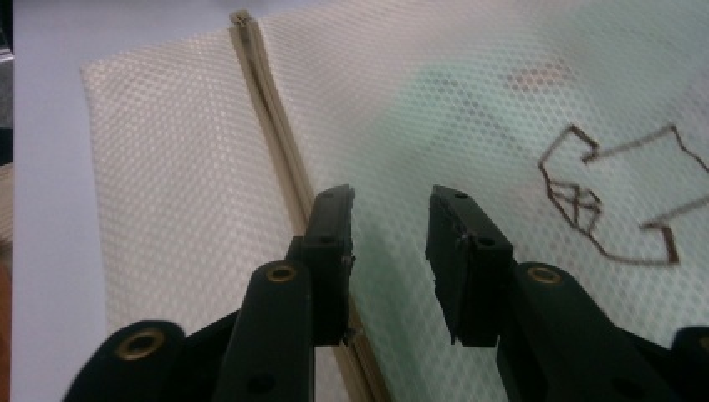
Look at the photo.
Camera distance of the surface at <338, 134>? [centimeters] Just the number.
16

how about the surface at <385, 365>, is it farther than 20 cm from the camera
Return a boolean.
false

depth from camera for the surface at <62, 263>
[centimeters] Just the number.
15

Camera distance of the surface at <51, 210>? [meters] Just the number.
0.15

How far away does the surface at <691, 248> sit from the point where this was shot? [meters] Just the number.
0.13

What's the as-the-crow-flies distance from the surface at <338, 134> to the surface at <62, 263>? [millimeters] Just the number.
125

